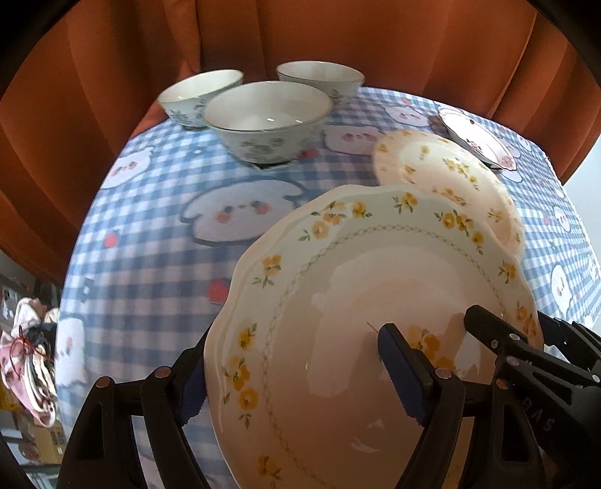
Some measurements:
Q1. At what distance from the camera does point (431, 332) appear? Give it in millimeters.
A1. ~121 millimetres

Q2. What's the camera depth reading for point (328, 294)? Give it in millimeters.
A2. ~124 millimetres

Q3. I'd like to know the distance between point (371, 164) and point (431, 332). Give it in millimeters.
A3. ~205 millimetres

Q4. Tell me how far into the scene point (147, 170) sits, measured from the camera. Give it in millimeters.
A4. ~239 millimetres

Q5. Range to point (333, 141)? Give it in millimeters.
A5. ~265 millimetres

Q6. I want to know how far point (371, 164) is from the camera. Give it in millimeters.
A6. ~250 millimetres

